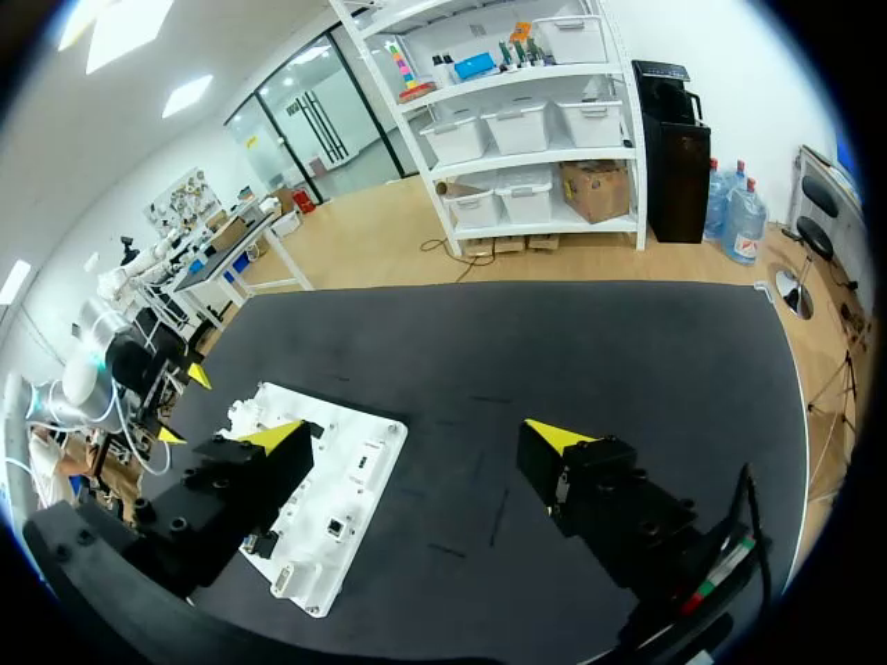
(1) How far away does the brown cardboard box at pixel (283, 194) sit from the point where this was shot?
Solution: 3.284 m.
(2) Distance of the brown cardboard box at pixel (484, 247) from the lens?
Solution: 1.640 m.
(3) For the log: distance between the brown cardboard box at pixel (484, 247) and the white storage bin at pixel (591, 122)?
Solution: 0.941 m.
